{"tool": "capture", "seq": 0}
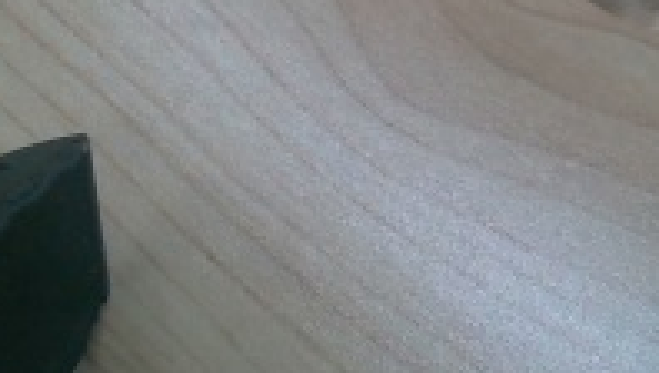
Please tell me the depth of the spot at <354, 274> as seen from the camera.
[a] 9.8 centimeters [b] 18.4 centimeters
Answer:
a
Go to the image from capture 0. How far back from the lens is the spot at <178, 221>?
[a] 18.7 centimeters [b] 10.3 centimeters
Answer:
b
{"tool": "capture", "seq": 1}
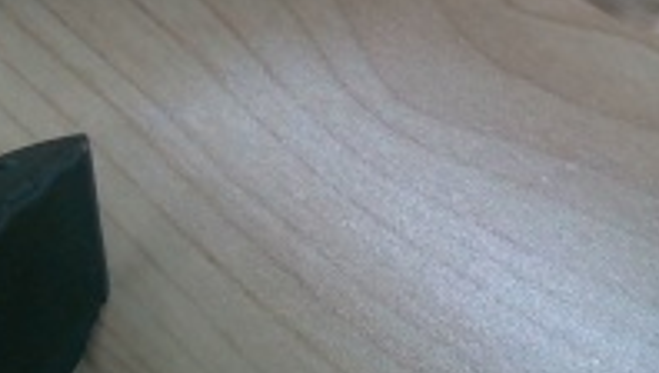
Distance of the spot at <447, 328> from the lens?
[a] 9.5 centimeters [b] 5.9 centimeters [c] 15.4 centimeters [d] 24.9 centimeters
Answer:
a
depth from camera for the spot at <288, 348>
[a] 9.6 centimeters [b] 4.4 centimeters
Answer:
a
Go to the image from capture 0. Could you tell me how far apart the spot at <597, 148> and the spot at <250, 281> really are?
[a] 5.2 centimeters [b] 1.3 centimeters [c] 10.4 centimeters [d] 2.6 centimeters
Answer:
a
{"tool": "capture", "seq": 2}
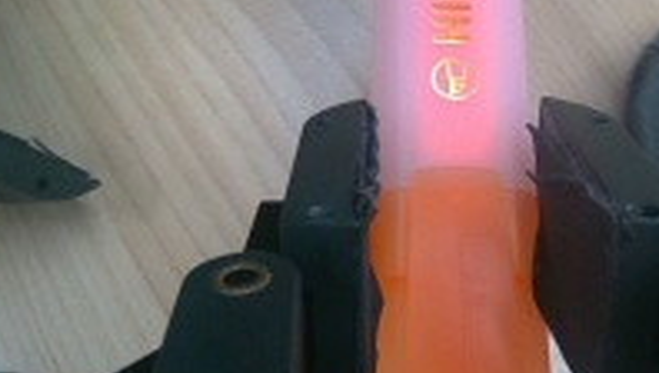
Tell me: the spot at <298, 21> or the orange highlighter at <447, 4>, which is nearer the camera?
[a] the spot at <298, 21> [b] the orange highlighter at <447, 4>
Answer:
b
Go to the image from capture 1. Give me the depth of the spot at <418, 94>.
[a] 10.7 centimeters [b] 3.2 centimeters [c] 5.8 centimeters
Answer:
a
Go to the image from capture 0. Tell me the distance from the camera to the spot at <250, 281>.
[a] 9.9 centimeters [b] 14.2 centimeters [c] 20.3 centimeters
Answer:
a
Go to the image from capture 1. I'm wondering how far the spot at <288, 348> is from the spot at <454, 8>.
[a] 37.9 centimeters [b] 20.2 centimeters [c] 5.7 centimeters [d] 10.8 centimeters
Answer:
c
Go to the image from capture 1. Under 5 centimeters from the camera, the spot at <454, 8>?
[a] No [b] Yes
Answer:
a
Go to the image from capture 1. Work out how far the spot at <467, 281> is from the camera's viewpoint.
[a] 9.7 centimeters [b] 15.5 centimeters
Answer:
a
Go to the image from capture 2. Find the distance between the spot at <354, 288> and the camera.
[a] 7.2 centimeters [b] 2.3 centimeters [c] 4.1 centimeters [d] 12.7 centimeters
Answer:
a
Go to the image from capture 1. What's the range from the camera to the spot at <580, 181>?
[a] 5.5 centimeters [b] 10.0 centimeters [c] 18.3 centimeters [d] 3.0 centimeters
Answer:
b
